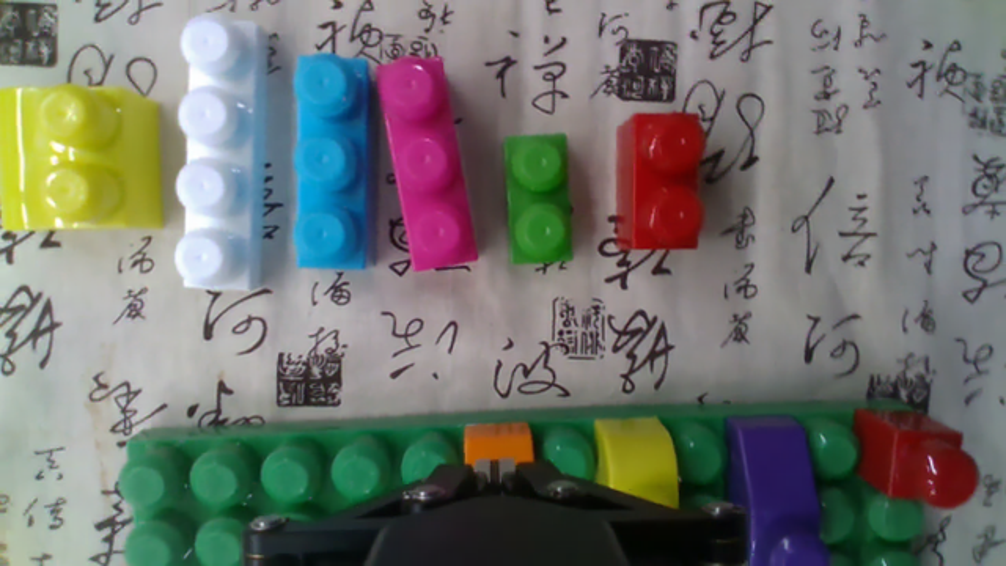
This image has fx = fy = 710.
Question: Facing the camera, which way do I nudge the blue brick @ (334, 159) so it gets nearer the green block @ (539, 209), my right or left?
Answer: left

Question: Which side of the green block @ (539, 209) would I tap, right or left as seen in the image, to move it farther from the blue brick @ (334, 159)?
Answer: left

